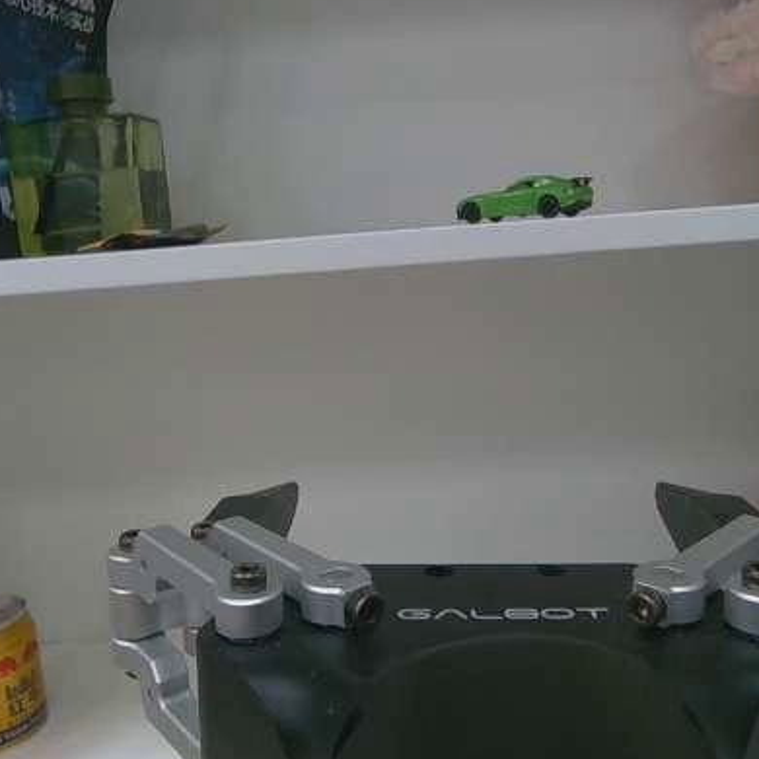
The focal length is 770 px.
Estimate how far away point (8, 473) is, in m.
0.663
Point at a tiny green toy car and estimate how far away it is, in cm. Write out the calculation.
Position in the image: (542, 195)
Edge pixels: (465, 202), (593, 194)
Apparent size = √((593 − 465)² + (202 − 194)²) = 128 px
Physical size ≈ 7.5 cm
Distance = focal length × physical size / apparent size = 770 × 7.5 / 128 = 45.1 cm
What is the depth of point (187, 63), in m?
0.614
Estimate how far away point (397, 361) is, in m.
0.645
